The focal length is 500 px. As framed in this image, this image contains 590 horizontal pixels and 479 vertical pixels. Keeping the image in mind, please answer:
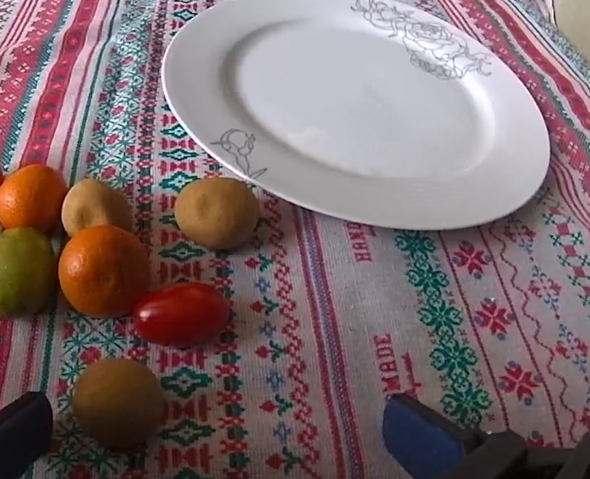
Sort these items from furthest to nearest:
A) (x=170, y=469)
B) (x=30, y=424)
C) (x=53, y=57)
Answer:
(x=53, y=57) → (x=170, y=469) → (x=30, y=424)

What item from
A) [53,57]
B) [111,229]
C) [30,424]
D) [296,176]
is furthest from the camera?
[53,57]

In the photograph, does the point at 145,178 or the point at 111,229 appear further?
the point at 145,178

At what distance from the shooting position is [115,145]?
22.2cm

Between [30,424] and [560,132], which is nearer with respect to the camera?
[30,424]

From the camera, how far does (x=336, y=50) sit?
28.6 centimetres

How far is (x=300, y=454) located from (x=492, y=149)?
0.583ft

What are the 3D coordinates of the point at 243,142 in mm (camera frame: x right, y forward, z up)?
(-21, 214, 42)

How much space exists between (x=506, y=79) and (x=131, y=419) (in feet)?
0.895

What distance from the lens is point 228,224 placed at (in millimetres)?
179

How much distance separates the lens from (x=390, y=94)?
10.45 inches

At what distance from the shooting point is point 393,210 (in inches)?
7.93

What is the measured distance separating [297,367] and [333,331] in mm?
19

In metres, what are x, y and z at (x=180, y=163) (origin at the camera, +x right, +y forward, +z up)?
(-0.049, 0.217, 0.033)

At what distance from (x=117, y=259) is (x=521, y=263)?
0.542 feet

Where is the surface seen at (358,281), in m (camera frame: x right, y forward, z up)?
(0.024, 0.189, -0.016)

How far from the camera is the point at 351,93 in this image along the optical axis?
0.261 meters

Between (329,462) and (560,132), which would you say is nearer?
(329,462)

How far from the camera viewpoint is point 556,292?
201 mm

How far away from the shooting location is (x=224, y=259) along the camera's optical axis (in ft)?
0.625

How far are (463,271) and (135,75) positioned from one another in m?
0.191

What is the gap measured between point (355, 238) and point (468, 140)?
0.317 feet

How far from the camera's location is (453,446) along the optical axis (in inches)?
3.80
